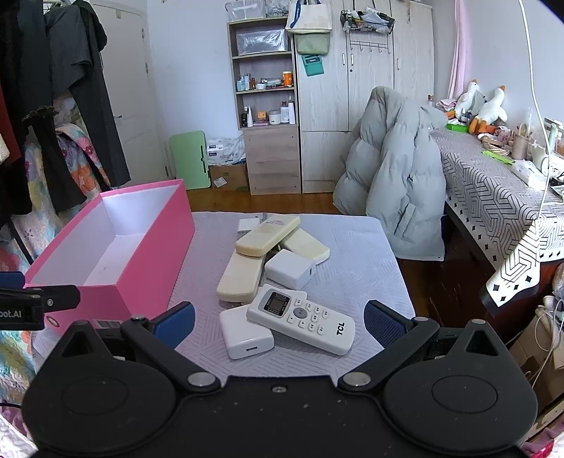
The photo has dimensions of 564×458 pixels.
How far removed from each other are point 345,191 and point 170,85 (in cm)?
199.1

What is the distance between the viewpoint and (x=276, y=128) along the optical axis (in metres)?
1.929

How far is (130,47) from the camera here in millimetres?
1461

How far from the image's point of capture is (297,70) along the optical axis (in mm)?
1623

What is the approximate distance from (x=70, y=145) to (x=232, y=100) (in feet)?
5.114

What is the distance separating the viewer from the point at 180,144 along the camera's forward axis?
7.677 ft

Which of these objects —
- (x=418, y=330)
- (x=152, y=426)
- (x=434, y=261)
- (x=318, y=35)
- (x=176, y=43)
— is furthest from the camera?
(x=176, y=43)

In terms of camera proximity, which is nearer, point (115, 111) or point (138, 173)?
point (115, 111)

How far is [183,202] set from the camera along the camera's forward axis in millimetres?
435

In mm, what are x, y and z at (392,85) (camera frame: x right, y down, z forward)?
(880, -1230, 1621)

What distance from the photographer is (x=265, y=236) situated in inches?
16.02

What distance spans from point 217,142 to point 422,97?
179.3 cm

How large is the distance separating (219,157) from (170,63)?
1.061 m

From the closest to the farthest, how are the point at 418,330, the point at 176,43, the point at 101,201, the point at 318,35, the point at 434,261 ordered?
the point at 418,330 → the point at 101,201 → the point at 434,261 → the point at 318,35 → the point at 176,43

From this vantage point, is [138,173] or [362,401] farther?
[138,173]

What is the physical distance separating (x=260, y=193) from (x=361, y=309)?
6.718ft

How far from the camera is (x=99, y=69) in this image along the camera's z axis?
0.718 meters

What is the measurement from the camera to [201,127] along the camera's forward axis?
87.81 inches

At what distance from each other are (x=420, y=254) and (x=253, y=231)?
2.651 feet

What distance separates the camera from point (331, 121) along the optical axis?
72.73 inches

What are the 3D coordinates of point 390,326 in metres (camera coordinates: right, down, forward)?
(0.048, 0.034, 0.100)

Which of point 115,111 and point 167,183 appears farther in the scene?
point 115,111

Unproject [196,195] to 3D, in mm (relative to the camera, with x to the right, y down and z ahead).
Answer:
(-784, -480, 2419)
